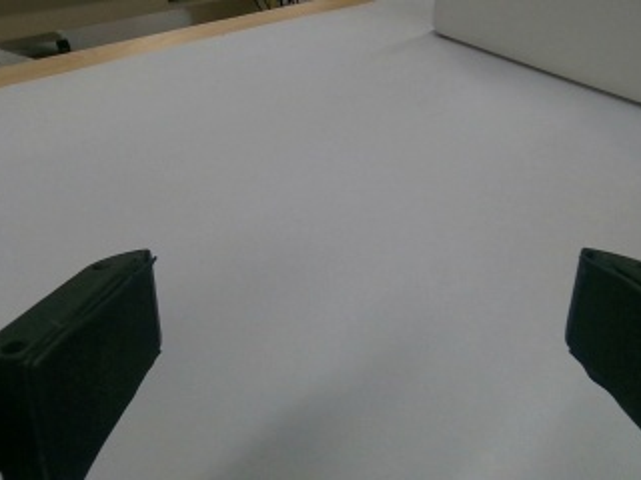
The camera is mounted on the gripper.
Point (x=221, y=139) is at a depth of 270 millimetres.
In camera coordinates, point (x=171, y=121) has a depth of 284 millimetres.
Of the two, point (x=83, y=141) and point (x=273, y=425), the farther is point (x=83, y=141).
